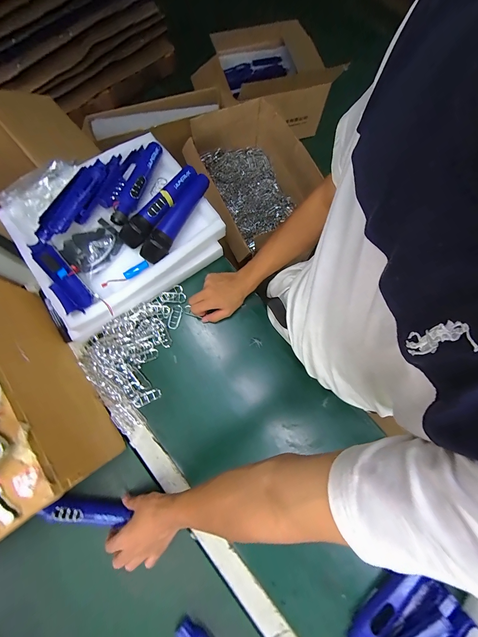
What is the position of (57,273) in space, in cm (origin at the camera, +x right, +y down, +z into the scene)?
(-33.5, -8.7, 47.7)

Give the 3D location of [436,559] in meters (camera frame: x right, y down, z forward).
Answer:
(0.110, 0.133, 0.148)

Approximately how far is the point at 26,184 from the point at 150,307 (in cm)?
33.9

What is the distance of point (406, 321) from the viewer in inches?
7.06

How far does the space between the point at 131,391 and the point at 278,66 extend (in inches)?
72.80

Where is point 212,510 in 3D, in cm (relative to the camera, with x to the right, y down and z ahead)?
(-3.1, 22.5, 31.6)

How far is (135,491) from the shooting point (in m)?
0.506

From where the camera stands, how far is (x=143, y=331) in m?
0.540

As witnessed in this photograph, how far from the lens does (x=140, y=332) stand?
538mm

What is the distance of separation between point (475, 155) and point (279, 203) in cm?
92.2

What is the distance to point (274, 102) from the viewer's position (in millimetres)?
1327

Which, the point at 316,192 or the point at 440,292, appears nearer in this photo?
the point at 440,292

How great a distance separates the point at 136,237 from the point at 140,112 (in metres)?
0.956

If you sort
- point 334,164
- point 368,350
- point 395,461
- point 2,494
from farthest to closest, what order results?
1. point 334,164
2. point 2,494
3. point 368,350
4. point 395,461

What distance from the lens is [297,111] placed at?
139.6 centimetres

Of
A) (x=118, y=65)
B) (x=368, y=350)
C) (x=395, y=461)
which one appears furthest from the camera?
(x=118, y=65)

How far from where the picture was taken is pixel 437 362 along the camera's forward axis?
0.498 ft

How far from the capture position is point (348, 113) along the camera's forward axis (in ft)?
1.146

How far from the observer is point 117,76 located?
4.953ft

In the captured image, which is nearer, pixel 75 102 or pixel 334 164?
pixel 334 164

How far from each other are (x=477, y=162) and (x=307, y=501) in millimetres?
261

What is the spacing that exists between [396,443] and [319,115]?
1.837m

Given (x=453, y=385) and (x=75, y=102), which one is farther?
(x=75, y=102)
